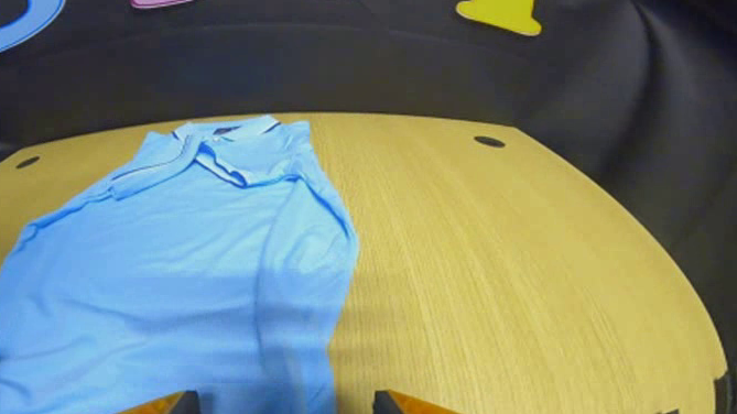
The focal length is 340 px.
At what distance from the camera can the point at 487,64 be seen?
63.0 cm

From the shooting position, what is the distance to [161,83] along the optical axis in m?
0.528

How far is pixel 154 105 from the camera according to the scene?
55.3 cm

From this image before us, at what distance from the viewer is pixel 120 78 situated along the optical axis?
48.1 centimetres

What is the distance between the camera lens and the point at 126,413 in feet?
0.253

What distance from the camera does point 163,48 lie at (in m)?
0.471

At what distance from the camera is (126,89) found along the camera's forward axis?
505 mm

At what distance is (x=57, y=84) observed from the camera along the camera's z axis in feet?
1.276

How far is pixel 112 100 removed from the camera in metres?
0.509
